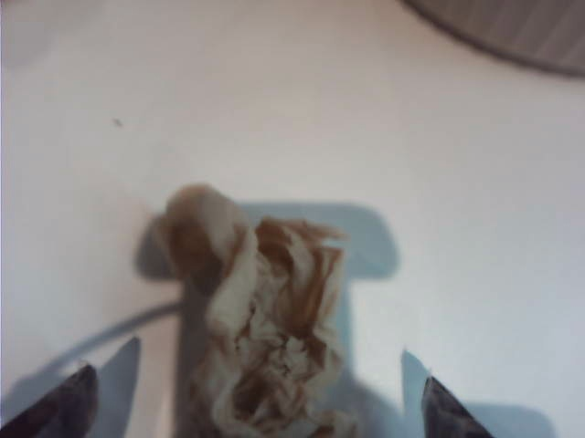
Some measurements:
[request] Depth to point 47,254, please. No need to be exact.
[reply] 0.14 m
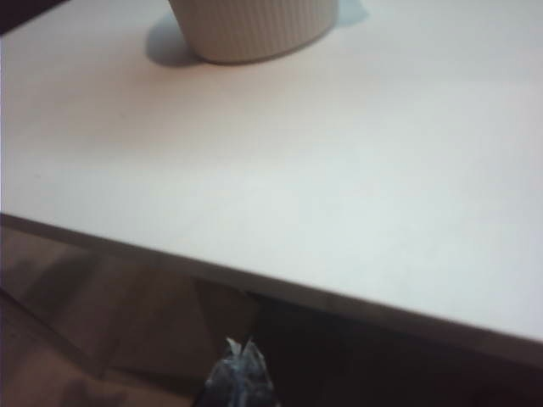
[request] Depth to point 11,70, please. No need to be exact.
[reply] 0.59 m
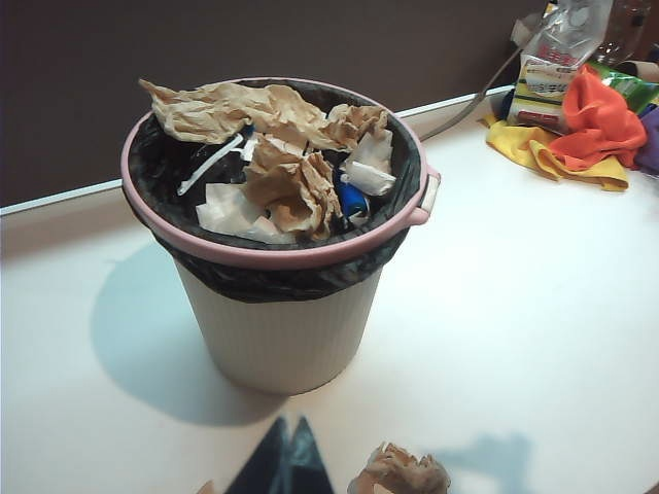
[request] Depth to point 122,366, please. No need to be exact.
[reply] 0.53 m
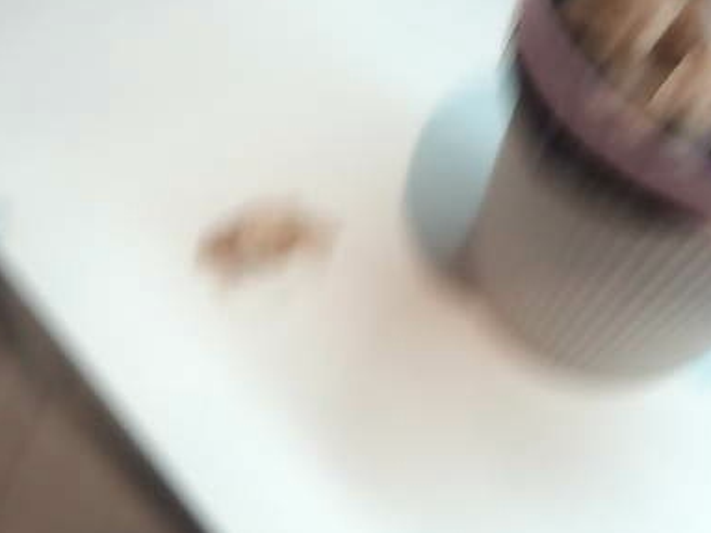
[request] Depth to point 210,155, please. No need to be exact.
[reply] 0.69 m
